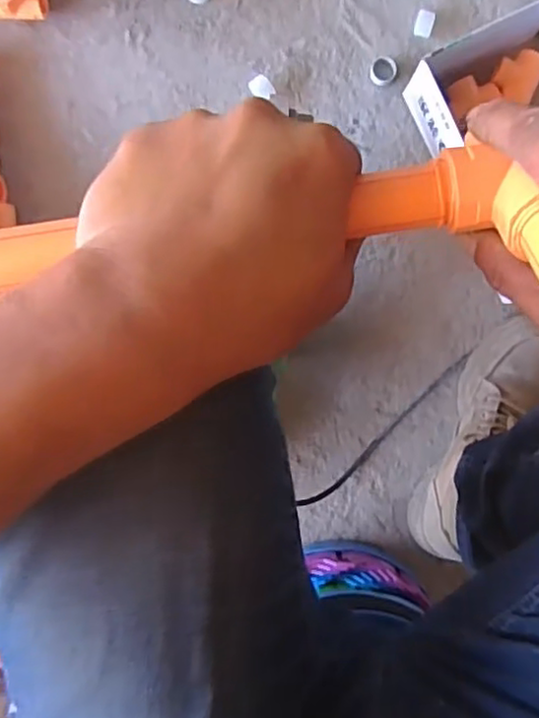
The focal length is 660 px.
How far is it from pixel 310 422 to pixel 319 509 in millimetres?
102

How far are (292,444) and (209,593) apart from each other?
490mm

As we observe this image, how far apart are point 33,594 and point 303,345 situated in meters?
0.510

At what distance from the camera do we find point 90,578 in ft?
0.854

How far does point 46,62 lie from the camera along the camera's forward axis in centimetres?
75.0

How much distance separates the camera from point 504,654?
39.7 cm

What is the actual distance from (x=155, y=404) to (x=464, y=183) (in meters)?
0.141

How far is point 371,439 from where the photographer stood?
2.501ft

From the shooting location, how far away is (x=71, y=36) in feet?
2.432

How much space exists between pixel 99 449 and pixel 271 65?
0.646m

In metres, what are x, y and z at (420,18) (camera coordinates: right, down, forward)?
(0.172, -0.387, 0.715)

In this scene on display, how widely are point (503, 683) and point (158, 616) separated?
0.239 metres

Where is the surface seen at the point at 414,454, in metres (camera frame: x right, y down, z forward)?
(0.171, 0.110, 0.759)

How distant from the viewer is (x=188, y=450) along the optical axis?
252 mm

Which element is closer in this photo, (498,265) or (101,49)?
(498,265)

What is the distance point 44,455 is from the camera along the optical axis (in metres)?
0.199

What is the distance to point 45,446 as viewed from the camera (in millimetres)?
198

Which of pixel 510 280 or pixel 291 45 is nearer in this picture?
pixel 510 280

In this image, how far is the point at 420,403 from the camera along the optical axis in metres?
0.757

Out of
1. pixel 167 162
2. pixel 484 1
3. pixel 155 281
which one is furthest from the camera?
pixel 484 1

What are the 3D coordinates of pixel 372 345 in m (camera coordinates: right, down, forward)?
(0.123, -0.017, 0.759)

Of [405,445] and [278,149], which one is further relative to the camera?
[405,445]

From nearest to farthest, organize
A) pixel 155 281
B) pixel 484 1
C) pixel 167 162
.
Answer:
pixel 155 281, pixel 167 162, pixel 484 1
